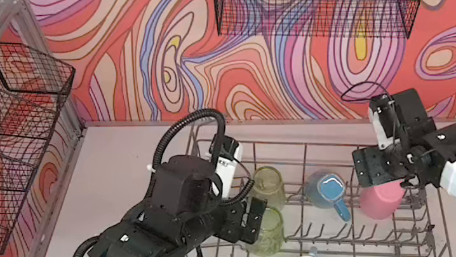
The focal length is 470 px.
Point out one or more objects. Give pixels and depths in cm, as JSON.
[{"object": "blue floral ceramic mug", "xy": [323, 189], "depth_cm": 89.8}]
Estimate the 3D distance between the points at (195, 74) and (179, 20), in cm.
15.1
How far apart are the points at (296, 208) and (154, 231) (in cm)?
50.4
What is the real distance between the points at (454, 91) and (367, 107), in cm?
23.0
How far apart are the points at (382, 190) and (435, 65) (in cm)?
42.8
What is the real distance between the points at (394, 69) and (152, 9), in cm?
59.6
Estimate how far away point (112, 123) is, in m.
1.271
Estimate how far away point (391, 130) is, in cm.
69.4
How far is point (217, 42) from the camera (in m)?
1.109
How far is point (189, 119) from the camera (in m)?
0.522
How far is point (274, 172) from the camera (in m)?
0.964
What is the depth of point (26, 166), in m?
0.727
